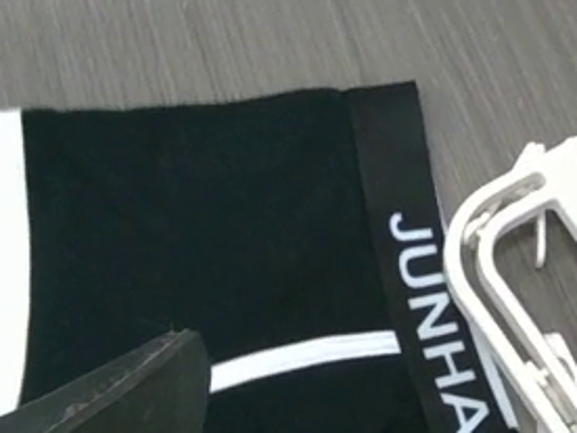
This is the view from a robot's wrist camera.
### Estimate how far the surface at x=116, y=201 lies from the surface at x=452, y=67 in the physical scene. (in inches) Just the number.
6.1

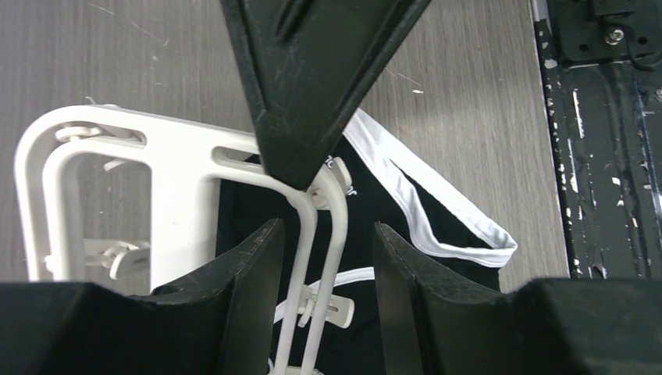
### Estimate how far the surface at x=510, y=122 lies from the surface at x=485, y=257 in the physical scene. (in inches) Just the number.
4.2

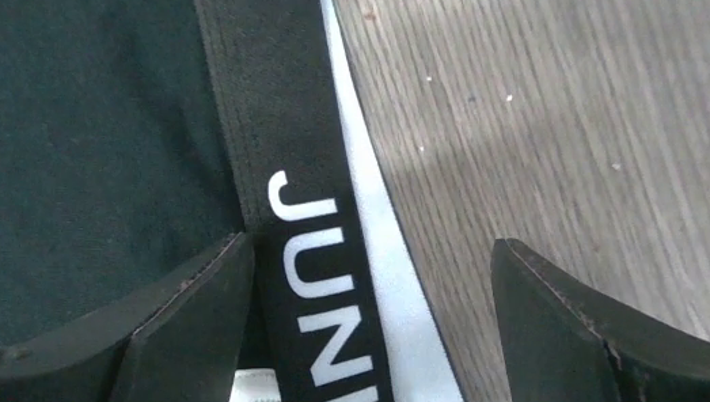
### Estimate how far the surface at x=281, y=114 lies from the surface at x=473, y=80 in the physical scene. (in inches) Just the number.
1.9

